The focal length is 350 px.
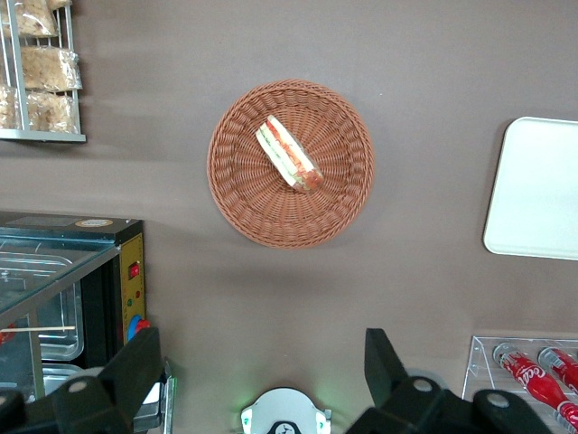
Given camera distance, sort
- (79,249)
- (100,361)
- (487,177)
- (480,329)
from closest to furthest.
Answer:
(79,249) < (100,361) < (487,177) < (480,329)

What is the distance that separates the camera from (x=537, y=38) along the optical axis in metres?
0.622

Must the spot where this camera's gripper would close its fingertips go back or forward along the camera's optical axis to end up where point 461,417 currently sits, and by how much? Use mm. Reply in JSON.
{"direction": "back", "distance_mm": 66}

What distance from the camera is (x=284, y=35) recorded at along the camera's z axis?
0.619 meters

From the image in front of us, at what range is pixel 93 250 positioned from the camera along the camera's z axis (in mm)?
553

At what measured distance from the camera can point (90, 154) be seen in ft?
2.167

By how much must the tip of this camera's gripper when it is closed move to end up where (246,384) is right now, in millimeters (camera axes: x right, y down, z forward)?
(-88, 307, 606)

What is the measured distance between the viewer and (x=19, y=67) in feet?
1.697

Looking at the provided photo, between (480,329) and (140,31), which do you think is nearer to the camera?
(140,31)

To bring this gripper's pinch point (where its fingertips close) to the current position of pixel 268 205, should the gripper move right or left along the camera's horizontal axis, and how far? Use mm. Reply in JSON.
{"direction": "left", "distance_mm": 31}

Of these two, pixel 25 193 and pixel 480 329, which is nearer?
pixel 25 193

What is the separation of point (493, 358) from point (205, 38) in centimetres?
87.0

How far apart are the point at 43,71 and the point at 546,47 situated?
0.881 m

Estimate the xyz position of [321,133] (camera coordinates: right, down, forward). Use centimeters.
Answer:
(5.4, -16.2, 64.1)

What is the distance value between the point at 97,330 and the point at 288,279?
35.3 cm

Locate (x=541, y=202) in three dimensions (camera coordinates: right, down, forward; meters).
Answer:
(0.490, -0.037, 0.683)

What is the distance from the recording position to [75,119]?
0.615 m

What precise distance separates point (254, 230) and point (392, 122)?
0.325 m

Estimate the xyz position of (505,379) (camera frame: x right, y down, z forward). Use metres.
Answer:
(0.471, 0.346, 0.766)

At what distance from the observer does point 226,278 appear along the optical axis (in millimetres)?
716

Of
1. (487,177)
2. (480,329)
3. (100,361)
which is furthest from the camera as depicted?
(480,329)

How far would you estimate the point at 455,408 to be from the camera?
101mm

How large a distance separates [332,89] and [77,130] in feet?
1.526

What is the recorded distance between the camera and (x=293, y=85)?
583mm

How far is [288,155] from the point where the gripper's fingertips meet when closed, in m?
0.428

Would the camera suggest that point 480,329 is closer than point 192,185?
No

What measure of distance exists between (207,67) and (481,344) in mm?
791
